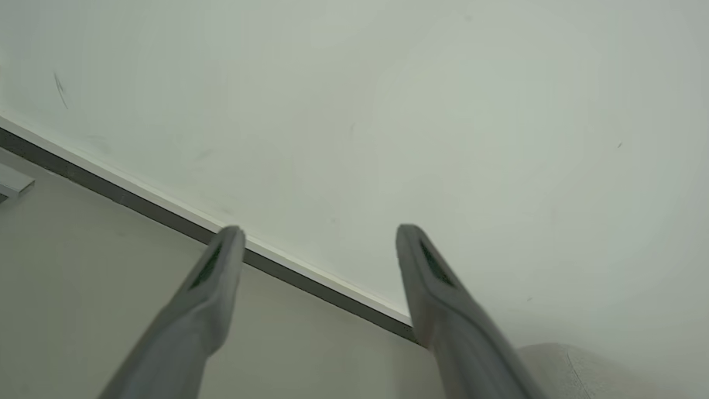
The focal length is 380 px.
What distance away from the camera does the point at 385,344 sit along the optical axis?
0.875 meters

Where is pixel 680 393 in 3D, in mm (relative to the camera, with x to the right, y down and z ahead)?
(892, 530, 1072)

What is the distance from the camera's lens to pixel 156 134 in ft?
2.100

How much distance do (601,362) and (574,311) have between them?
1.004 ft

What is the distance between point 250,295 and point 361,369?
0.899 ft

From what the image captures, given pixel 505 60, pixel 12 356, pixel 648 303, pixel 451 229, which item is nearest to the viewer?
pixel 12 356

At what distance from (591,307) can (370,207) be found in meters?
0.578

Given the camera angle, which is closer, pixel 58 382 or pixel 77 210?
pixel 58 382

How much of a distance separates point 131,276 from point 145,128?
263 mm

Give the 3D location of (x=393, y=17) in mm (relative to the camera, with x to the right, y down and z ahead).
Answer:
(57, -270, 571)

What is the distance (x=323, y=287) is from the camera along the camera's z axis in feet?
2.737

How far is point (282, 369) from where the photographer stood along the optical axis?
0.660 metres

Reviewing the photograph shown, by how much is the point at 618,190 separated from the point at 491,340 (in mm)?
812

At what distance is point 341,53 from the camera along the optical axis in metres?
0.591

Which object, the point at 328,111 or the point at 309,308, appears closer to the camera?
the point at 328,111

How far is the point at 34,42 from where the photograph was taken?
1.794 feet

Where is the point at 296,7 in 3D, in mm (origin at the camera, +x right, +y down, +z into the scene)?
(-85, -285, 554)

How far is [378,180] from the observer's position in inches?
27.97

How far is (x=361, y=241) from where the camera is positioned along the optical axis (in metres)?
0.783

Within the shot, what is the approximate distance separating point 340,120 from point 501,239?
1.338ft

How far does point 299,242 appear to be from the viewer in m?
0.777

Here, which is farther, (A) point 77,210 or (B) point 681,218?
(B) point 681,218

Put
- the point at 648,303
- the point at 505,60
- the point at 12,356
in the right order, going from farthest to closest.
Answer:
the point at 648,303 → the point at 505,60 → the point at 12,356
